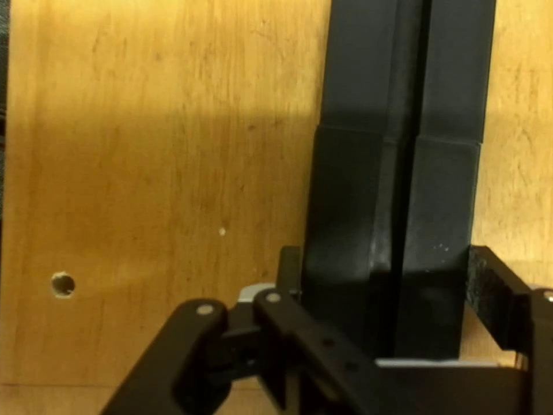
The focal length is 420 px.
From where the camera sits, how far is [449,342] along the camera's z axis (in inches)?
6.11

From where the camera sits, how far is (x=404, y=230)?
157 millimetres

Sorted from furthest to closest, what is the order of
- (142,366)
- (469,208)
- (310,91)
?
(310,91)
(469,208)
(142,366)

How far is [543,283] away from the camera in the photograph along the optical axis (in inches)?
6.78

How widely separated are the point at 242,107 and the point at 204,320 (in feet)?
0.317

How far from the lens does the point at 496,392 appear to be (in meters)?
0.085

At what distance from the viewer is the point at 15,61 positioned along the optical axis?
17.9cm

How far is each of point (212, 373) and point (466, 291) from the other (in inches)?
4.00

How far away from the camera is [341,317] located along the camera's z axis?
0.159 meters

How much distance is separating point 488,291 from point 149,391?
0.363 feet

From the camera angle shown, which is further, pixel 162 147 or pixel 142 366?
pixel 162 147

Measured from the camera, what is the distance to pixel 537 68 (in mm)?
172

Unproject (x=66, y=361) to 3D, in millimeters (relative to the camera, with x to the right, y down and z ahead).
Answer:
(-85, 63, 178)

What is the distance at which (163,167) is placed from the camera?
0.177 metres

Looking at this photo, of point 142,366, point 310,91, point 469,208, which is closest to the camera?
point 142,366

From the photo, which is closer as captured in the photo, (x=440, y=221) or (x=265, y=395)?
(x=440, y=221)

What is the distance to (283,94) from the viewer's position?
17.6 cm

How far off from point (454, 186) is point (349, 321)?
0.065 meters

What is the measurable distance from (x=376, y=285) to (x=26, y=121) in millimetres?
155

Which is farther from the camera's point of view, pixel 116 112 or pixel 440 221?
pixel 116 112

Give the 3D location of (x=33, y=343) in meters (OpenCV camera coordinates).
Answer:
(-0.098, 0.055, 0.179)

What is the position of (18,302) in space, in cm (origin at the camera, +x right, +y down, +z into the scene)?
(-10.4, 3.9, 17.9)

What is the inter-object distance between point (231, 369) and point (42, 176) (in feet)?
0.386
